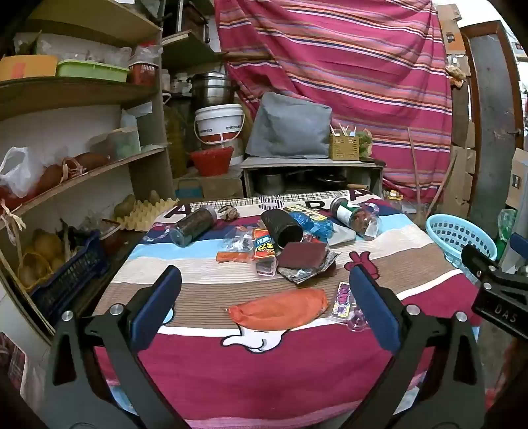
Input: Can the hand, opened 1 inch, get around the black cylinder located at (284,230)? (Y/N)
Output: N
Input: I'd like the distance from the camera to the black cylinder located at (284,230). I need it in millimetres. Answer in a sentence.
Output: The distance between the lens and the black cylinder located at (284,230) is 377 millimetres.
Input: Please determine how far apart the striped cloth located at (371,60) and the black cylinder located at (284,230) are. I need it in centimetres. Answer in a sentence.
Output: The segment joining the striped cloth located at (371,60) and the black cylinder located at (284,230) has a length of 141.0 centimetres.
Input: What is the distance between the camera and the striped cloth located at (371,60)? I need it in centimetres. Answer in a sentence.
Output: Measured from the camera, the striped cloth located at (371,60) is 97.2 centimetres away.
